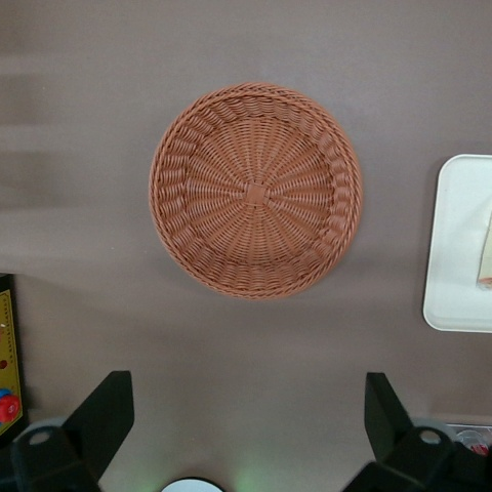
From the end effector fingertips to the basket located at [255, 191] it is 43.9 cm.
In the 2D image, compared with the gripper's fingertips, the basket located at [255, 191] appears higher.
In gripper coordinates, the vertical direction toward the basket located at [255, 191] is up.
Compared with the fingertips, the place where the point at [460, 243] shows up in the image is higher.
